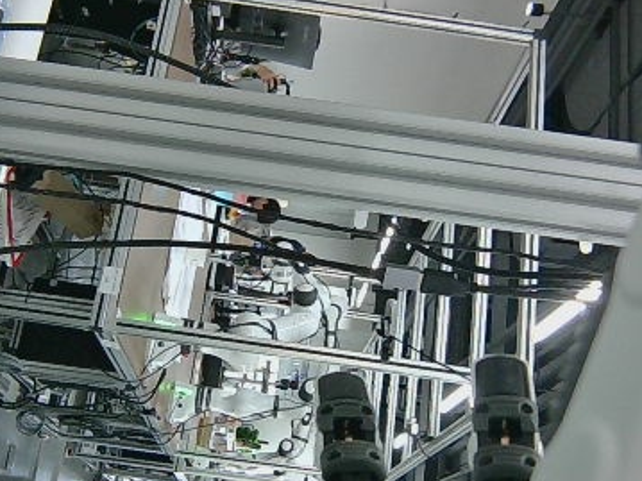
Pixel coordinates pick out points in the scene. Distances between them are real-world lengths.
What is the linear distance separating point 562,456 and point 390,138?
0.453 meters

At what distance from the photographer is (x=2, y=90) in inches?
20.48

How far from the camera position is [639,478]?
0.263ft

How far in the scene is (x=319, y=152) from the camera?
0.525m

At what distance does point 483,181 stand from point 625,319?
44.7 centimetres

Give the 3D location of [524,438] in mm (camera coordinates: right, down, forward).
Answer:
(54, 53, 219)

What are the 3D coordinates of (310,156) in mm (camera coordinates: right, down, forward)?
(-7, -52, 524)

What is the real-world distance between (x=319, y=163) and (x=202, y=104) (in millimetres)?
83

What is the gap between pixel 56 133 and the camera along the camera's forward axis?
1.696ft

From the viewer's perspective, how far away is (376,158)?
527 millimetres

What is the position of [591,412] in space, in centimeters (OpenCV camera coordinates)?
(2.8, 1.8, 8.7)

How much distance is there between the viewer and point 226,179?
1.711 ft

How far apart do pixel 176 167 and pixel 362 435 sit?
32.3 cm

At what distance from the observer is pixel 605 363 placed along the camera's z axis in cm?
8.8

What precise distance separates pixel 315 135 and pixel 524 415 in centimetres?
32.9

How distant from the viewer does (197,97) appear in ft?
1.744

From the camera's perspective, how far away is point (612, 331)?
9.0 centimetres

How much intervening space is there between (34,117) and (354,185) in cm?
20.5
